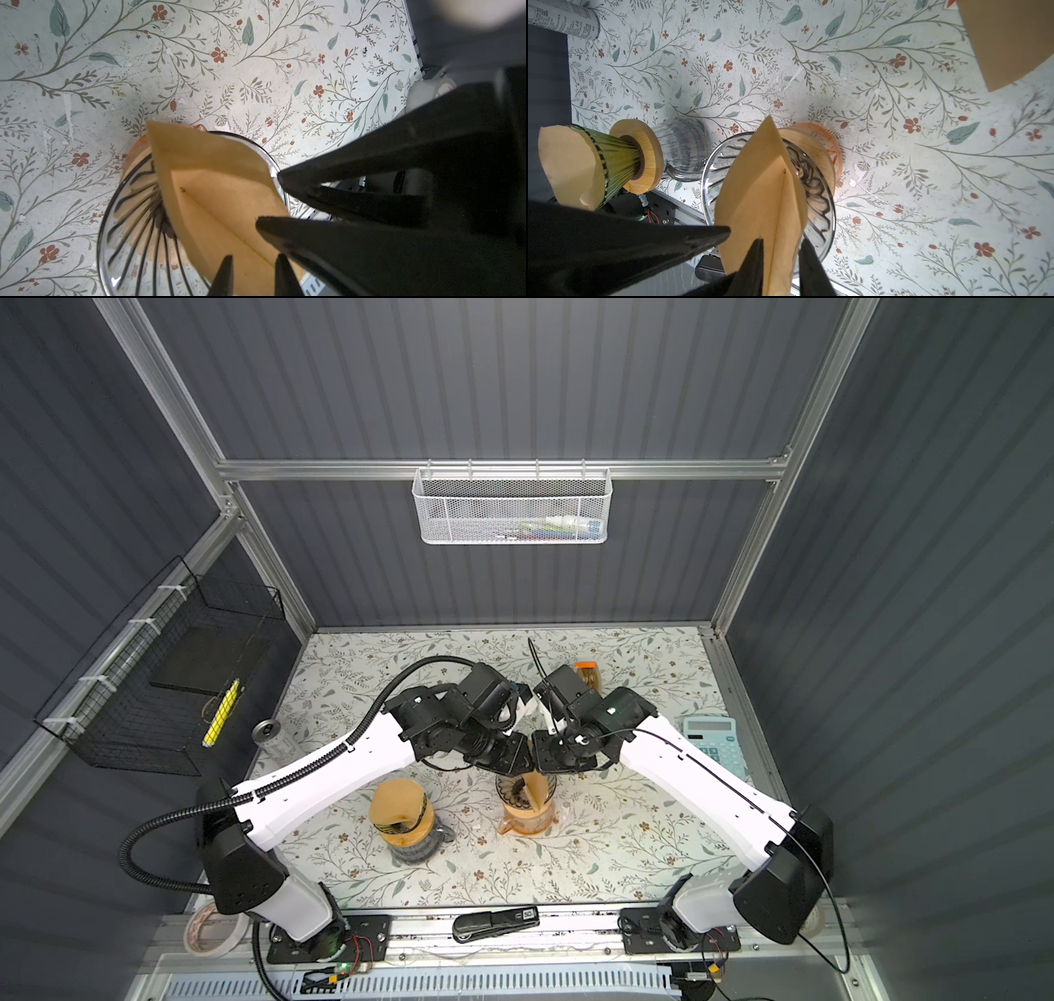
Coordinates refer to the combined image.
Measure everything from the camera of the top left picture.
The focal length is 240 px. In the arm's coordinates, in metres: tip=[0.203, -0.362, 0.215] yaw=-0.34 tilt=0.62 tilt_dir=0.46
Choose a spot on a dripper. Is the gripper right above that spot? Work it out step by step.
Dripper: at (136, 251)
Going straight down, the gripper lands at: (172, 175)
Error right in the image: about -0.041 m
Error up in the image: about -0.012 m
Image right, in the arm's axes = (cos(yaw), sin(yaw)) = (cos(-0.34), sin(-0.34)) = (0.943, -0.333)
Image up, in the arm's axes = (-sin(yaw), cos(yaw)) = (0.333, 0.943)
Move = error right * image right + error up * image up = -0.041 * (0.943, -0.333) + (-0.012) * (0.333, 0.943) = (-0.043, 0.002) m
New position = tip + move = (0.203, -0.362) + (-0.043, 0.002) = (0.160, -0.360) m
Distance to move = sqrt((-0.043)^2 + 0.002^2) = 0.043 m
Lined up (within 0.02 m)? 0.043 >= 0.02, so no
